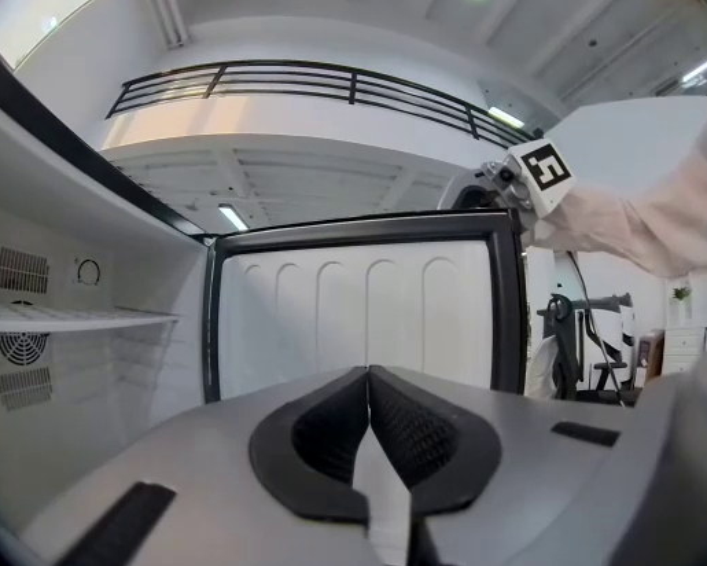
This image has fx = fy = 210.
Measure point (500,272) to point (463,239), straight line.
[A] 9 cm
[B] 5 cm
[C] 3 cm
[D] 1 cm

B

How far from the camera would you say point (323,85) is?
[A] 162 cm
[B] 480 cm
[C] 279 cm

A

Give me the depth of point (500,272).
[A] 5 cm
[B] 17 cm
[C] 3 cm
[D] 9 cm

B

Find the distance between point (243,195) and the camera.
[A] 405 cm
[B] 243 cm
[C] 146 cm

B

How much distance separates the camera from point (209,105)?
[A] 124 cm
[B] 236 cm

A

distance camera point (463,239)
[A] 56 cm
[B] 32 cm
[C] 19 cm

C

